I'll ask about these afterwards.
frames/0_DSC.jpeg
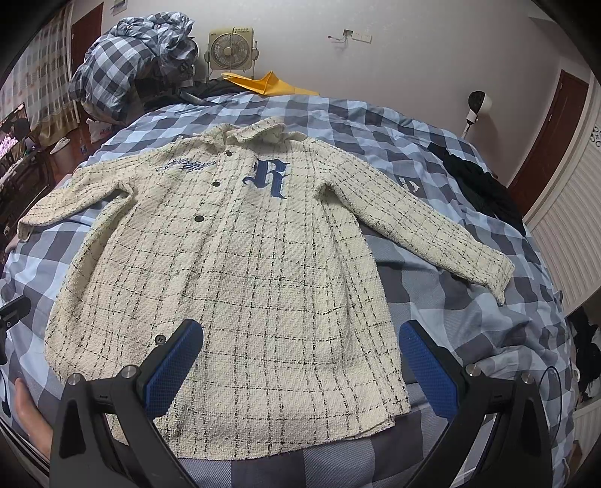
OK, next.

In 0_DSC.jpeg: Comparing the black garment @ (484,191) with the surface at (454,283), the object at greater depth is the black garment @ (484,191).
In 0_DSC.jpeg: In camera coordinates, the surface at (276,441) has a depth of 0.181 m.
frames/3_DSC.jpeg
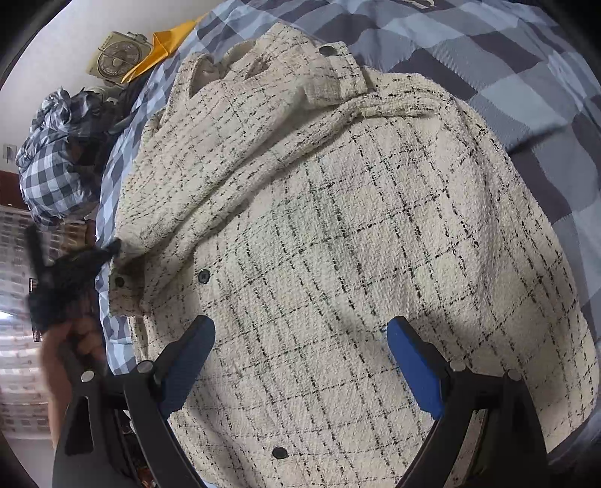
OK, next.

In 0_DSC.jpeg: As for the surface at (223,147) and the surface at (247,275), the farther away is the surface at (223,147).
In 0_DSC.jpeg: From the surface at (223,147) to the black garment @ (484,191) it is 0.781 m.
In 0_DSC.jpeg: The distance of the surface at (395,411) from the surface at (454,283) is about 0.256 m.
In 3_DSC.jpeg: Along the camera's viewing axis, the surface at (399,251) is 0.136 m out.
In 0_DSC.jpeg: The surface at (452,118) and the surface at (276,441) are 2.542 m apart.
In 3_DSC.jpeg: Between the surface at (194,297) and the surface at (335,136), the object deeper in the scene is the surface at (194,297).
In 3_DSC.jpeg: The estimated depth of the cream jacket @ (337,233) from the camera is 0.147 m.
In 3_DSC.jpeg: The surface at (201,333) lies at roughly 0.099 m from the camera.
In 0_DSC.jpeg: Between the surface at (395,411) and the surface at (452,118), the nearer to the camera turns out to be the surface at (395,411).
